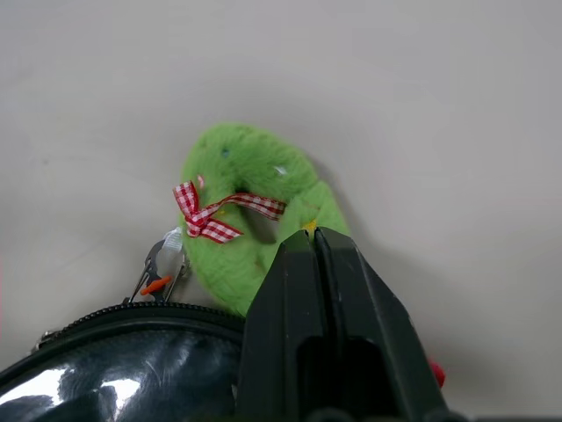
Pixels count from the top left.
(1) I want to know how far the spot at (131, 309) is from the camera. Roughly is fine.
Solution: 101 millimeters
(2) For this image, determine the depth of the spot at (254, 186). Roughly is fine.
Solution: 113 millimeters
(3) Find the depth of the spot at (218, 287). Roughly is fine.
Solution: 102 millimeters
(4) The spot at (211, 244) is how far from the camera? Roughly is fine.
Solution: 104 millimeters
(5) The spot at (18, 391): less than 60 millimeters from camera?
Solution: no
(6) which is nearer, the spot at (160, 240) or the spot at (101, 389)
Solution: the spot at (101, 389)
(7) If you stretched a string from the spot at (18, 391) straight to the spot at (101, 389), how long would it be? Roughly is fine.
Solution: 23 millimeters
